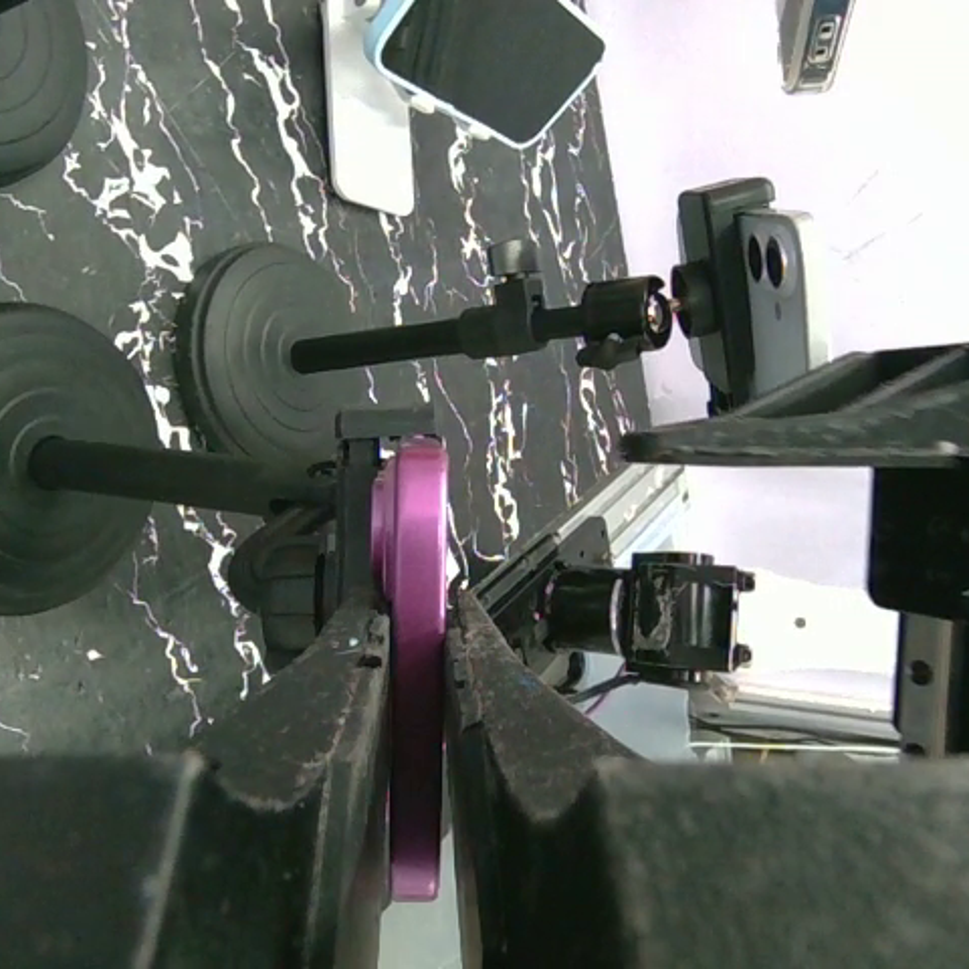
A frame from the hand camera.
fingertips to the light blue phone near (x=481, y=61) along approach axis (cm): 36
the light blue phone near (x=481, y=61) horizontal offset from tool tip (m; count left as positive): -0.03
